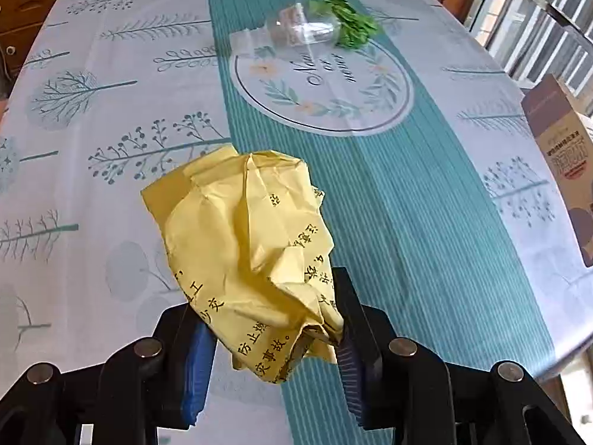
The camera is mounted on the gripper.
A person faces the camera. To push the crumpled yellow paper ball toward the green leaves, which way should they slide it, their right or left?
A: right
B: left
B: left

If the green leaves and the crumpled yellow paper ball were swept rightward together in the camera's view, which of the green leaves or the crumpled yellow paper ball would be at the back, liable to be bumped from behind?
A: the crumpled yellow paper ball
B: the green leaves
A: the crumpled yellow paper ball

If this image loads line by line from the bottom up, which of the green leaves or the crumpled yellow paper ball appears on screen first?
A: the green leaves
B: the crumpled yellow paper ball
B: the crumpled yellow paper ball

If this were one lens of a stereo pair, which would show the smaller disparity between left and right images: the crumpled yellow paper ball or the green leaves?
A: the crumpled yellow paper ball
B: the green leaves
B: the green leaves

Would the green leaves need a longer hook than the crumpled yellow paper ball to pull it in to the camera?
A: yes
B: no
A: yes

